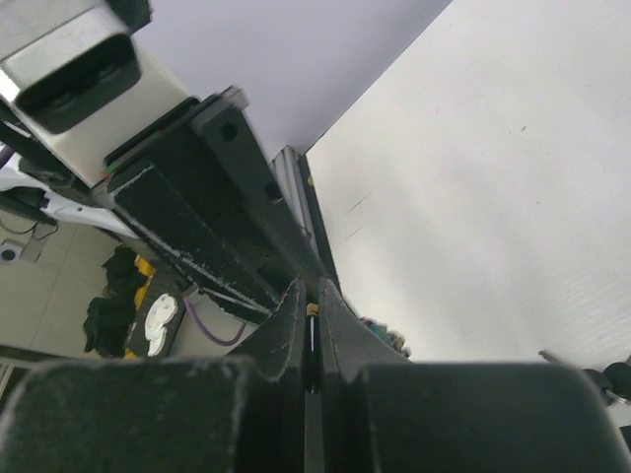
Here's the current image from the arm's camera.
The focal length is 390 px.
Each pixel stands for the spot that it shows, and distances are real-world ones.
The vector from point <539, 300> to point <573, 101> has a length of 0.192 meters.
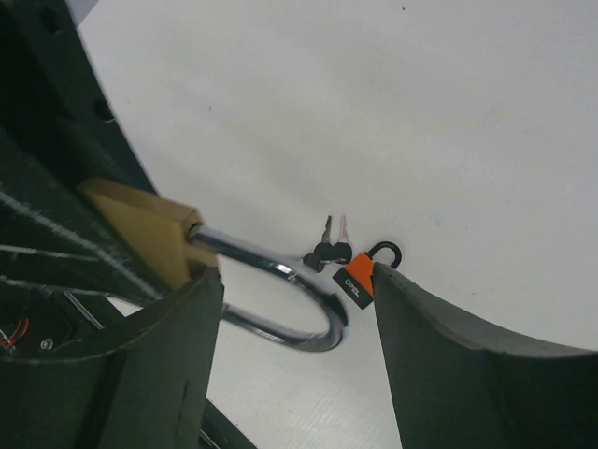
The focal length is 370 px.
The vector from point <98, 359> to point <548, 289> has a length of 0.395 meters.
